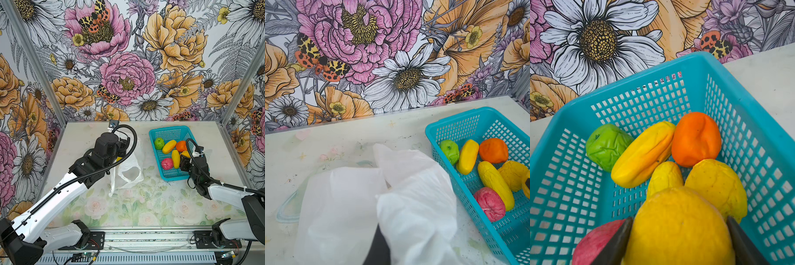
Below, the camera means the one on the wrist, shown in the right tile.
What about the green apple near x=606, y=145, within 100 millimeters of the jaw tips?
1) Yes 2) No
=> 2
